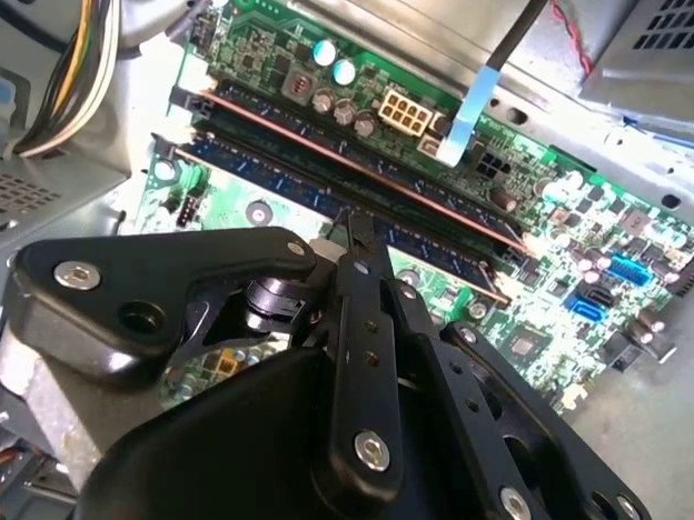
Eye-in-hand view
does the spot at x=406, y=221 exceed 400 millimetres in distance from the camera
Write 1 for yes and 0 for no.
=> 0
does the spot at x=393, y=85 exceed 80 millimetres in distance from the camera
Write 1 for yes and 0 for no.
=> 1
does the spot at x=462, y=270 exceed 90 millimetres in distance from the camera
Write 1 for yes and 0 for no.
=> 1
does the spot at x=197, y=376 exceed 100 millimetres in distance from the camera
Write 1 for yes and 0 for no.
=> 1
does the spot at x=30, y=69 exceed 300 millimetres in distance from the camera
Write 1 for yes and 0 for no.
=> 0
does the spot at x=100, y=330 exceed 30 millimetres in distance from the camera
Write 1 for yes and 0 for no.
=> 1
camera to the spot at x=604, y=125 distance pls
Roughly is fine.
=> 191 millimetres
